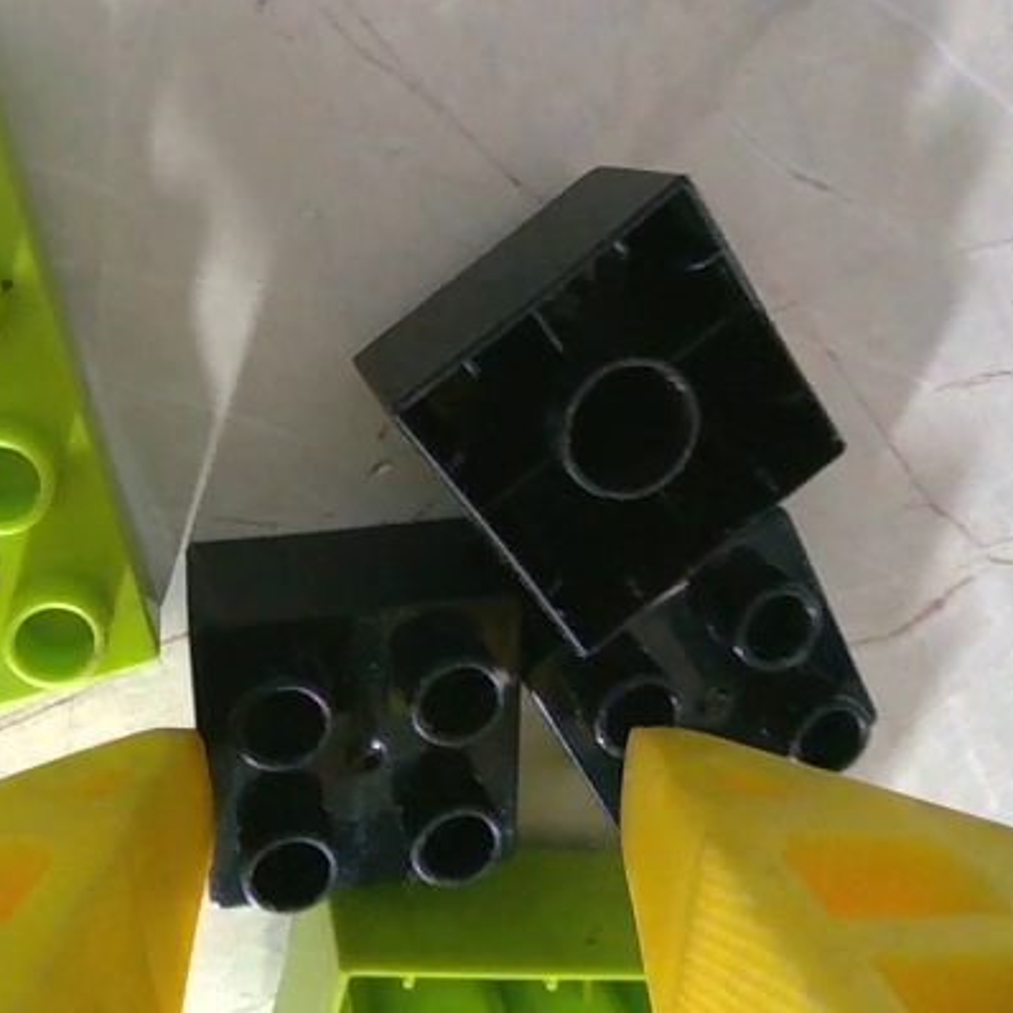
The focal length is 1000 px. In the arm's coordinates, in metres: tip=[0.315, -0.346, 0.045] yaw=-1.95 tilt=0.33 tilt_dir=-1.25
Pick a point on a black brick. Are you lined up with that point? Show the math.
Black brick: pixel (367, 719)
Where the gripper would land: (401, 756)
Gap right in the picture ≈ -0.004 m
Gap up in the picture ≈ 0.005 m
Picture right, in the arm's axes = (cos(yaw), sin(yaw)) = (cos(-1.95), sin(-1.95)) = (-0.370, -0.929)
Picture up, in the arm's axes = (-sin(yaw), cos(yaw)) = (0.929, -0.370)
Move = gap right · picture right + gap up · picture up = -0.004 · (-0.370, -0.929) + 0.005 · (0.929, -0.370) = (0.006, 0.002) m
Target = tip + move = (0.315, -0.346) + (0.006, 0.002) = (0.321, -0.344) m
Distance to move = √(0.006² + 0.002²) = 0.006 m
Lined up (within 0.02 m)? 0.006 < 0.02, so yes
